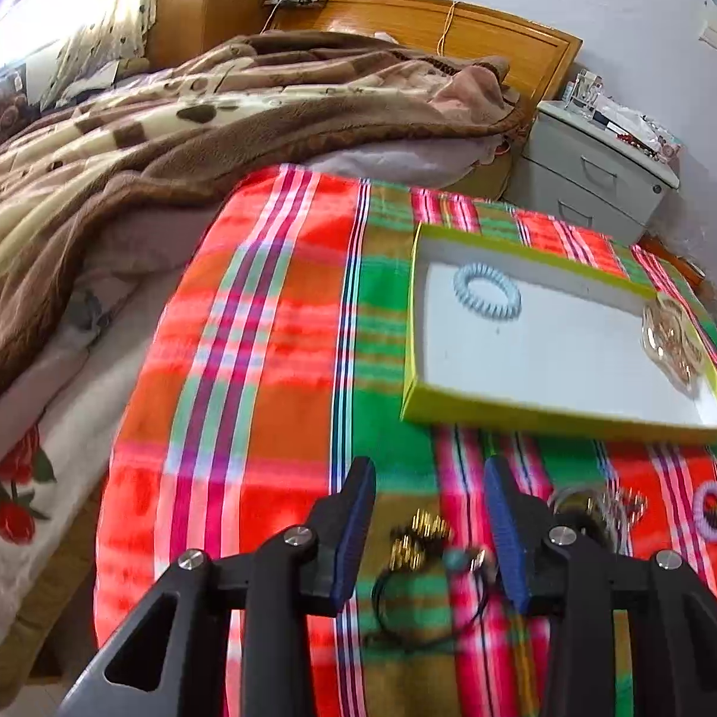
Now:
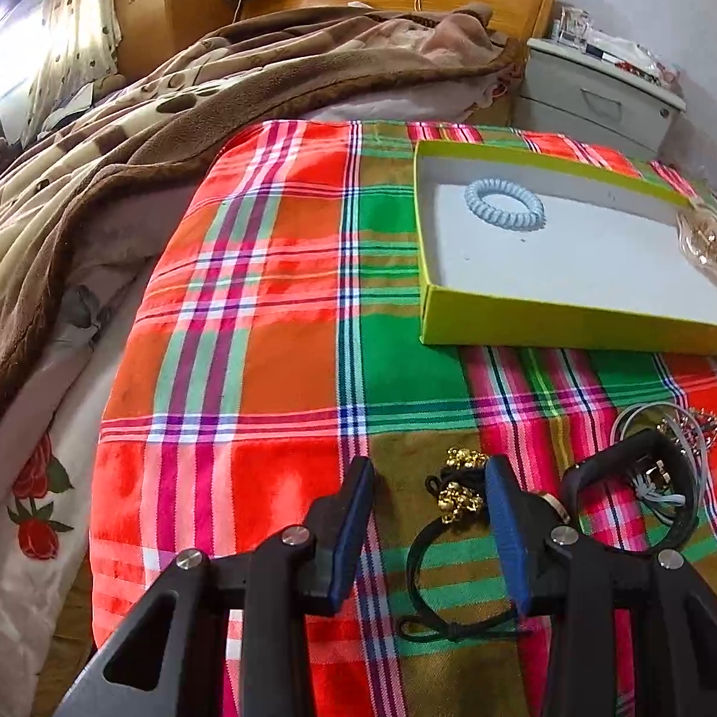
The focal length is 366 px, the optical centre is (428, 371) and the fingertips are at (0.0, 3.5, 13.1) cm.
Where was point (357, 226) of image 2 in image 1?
[356, 298]
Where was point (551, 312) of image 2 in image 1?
[510, 407]
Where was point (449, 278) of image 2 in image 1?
[430, 363]
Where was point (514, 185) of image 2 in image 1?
[498, 273]
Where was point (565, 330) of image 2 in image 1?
[521, 419]
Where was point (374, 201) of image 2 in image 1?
[373, 274]
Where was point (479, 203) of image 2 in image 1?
[465, 290]
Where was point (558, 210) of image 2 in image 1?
[535, 301]
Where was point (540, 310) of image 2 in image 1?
[501, 406]
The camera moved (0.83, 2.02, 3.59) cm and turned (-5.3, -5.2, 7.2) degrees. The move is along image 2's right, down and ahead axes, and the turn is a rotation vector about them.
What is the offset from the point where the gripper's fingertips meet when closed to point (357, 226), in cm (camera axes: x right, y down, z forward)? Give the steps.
In image 1: (356, 298)
Lens distortion: too large to triangulate
Depth by eye: about 19.9 cm
Right of the camera: about -4.1 cm
Down from the camera: about -8.5 cm
From the fingertips = (right, down, depth) - fingertips = (-4.1, -8.5, 19.9) - (0.0, 3.5, 13.1) = (-4.1, -12.0, 6.8) cm
If I closed now, would that point be between the fingertips? no
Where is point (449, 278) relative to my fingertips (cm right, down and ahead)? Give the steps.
In image 1: (430, 363)
Lens distortion: small
Corrected for the turn = (430, 363) rotated by (5.3, 5.2, -7.2) degrees = (460, 327)
Parallax in y = 327 - 278 = 49 px
Pixels from centre = 327 - 371 = -44 px
Depth = (focal length * move down - pixels from centre * move ahead) / parallax = (366 * 2.02 - (-44) * 3.59) / 49 = (739.32 - (-157.96)) / 49 = 897.28 / 49 = 18.3 cm
Right of the camera = (x - centre x) * depth / focal length = (449 - 428) * 18.3 / 366 = 1.1 cm
Down from the camera = (y - centre y) * depth / focal length = (278 - 371) * 18.3 / 366 = -4.7 cm
From the fingertips = (right, down, depth) - fingertips = (1.1, -4.7, 18.3) - (0.0, 3.5, 13.1) = (1.1, -8.2, 5.2) cm
If I closed now, would that point be between the fingertips? no
